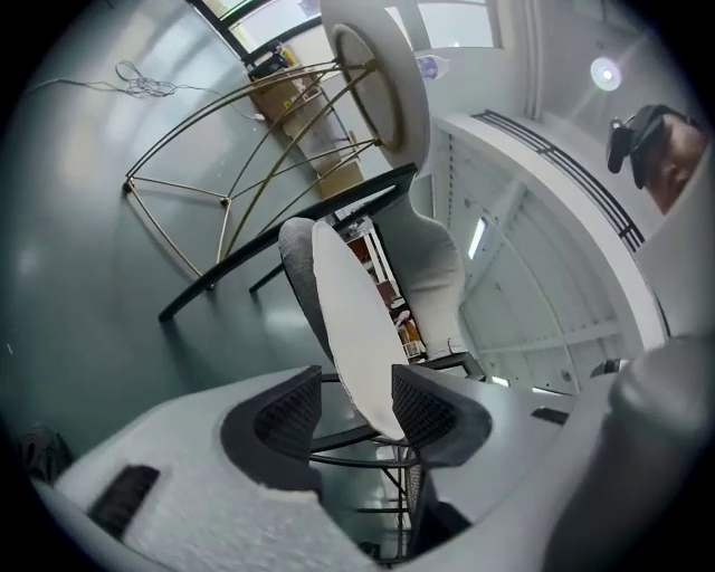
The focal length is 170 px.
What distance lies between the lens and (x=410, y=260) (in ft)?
1.80

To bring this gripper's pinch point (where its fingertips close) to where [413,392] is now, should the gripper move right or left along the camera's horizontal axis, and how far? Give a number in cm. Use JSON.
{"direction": "right", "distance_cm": 1.9}

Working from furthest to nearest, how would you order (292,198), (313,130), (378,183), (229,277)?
(313,130) → (292,198) → (229,277) → (378,183)

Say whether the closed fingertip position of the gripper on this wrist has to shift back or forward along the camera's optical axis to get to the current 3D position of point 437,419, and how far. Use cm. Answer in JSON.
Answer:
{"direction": "back", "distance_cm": 5.6}

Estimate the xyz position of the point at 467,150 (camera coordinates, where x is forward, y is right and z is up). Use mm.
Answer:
(2164, 1923, 2357)

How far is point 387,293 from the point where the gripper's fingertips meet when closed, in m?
1.47

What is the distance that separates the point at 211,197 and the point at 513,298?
430.6 centimetres

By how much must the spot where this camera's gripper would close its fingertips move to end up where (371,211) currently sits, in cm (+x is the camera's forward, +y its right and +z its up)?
(26.8, 2.6, 22.7)

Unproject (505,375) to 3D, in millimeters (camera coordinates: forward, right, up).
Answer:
(3262, 3885, -2383)

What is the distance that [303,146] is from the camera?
7.071 ft

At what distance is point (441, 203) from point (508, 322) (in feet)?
11.17

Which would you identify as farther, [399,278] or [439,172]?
[439,172]

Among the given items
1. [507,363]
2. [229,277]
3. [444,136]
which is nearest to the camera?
[229,277]

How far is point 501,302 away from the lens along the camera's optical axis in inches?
123.52

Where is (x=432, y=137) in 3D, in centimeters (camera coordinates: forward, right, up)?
(242.9, 142.8, 278.2)

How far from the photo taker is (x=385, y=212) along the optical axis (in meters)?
0.40

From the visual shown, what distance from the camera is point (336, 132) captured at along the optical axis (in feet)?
6.78

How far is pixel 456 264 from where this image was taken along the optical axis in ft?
1.88

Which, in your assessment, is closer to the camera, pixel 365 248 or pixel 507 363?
pixel 365 248

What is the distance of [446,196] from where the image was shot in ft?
12.51

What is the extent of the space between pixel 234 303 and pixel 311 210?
0.42 m

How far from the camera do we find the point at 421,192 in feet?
12.23

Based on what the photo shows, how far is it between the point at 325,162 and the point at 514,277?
12.875ft

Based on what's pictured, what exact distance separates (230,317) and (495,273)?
4275 mm

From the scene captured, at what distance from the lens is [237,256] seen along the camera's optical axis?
0.24 m

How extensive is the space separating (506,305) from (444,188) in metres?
3.11

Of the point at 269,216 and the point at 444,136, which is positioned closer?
the point at 269,216
